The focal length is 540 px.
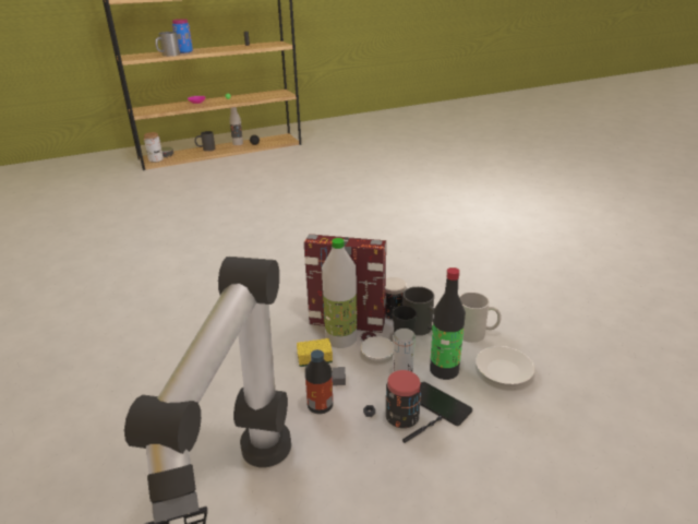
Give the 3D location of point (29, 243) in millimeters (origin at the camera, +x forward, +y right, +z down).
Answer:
(2062, -1214, -68)

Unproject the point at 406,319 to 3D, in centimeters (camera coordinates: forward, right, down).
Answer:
(149.8, 15.8, 15.8)

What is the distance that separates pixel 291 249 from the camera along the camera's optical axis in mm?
1984

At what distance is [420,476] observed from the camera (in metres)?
1.126

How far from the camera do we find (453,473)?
113.1 centimetres

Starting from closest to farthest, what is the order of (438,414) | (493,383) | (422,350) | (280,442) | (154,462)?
(154,462), (280,442), (438,414), (493,383), (422,350)

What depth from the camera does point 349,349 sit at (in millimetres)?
1484

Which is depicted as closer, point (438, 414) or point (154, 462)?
point (154, 462)

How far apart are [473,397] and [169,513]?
0.762 m

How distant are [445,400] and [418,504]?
0.292 m

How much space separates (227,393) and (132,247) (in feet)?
3.040

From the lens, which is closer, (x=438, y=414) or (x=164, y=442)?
(x=164, y=442)

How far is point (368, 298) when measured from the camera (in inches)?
58.88

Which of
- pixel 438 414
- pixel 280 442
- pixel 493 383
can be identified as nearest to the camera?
pixel 280 442

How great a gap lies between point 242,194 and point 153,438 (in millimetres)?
1700

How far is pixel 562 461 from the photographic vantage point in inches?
45.36

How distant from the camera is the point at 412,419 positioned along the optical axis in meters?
1.225

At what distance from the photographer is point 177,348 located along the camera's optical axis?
1502mm

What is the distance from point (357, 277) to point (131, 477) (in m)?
0.712

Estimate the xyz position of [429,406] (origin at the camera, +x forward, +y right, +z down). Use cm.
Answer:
(128.5, 19.0, 34.3)

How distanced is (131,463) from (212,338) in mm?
457

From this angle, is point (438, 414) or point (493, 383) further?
point (493, 383)

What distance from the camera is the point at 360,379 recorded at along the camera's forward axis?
138.2 cm
